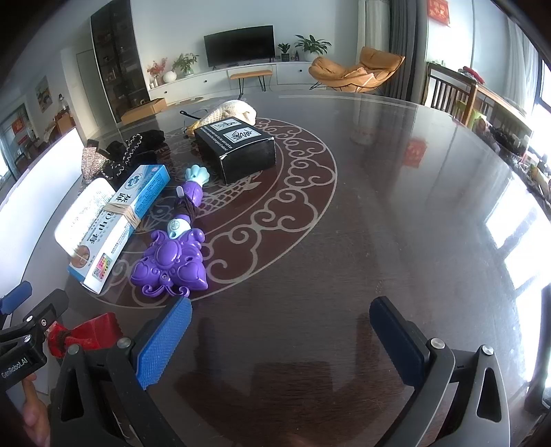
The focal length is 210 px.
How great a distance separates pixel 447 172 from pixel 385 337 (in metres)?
0.253

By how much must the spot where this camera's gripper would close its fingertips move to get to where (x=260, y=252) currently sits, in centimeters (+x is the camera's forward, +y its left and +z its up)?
(1.9, 1.4, 2.5)

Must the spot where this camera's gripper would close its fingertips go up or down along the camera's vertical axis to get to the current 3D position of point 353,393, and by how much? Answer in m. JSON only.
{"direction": "down", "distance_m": 0.049}

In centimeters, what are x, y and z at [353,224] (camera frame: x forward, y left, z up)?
(16.0, -5.9, 0.9)

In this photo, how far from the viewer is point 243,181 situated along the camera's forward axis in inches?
7.93

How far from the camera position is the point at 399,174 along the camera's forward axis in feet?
0.659

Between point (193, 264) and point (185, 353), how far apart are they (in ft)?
0.187

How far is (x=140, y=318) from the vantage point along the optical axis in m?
0.118

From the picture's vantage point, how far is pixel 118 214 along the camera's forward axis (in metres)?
0.150

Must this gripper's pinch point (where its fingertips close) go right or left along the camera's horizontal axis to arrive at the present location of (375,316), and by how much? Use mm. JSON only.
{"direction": "right", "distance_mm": 47}

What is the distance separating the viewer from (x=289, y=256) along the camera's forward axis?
0.145 m

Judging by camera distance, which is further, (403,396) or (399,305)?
(399,305)

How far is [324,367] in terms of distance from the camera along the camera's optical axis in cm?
9.8

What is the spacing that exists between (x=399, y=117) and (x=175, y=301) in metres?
0.464

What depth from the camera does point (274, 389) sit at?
3.62 inches

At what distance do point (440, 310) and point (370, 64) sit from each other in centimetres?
238.5

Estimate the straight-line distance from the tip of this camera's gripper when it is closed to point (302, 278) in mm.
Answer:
18

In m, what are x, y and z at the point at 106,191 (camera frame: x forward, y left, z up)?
(0.164, 0.180, 0.046)

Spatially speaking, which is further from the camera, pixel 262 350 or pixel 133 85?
pixel 133 85

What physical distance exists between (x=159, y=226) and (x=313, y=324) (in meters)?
0.153

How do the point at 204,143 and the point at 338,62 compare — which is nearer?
the point at 204,143

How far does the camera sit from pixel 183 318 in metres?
0.095

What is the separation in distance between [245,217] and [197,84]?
2.911 m

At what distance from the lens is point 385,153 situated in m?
0.229

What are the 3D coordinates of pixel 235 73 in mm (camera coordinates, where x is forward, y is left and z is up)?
(2010, 537, 2008)

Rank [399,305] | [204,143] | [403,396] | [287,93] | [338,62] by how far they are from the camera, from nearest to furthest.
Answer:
1. [403,396]
2. [399,305]
3. [204,143]
4. [287,93]
5. [338,62]

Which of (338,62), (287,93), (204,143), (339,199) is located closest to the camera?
(339,199)
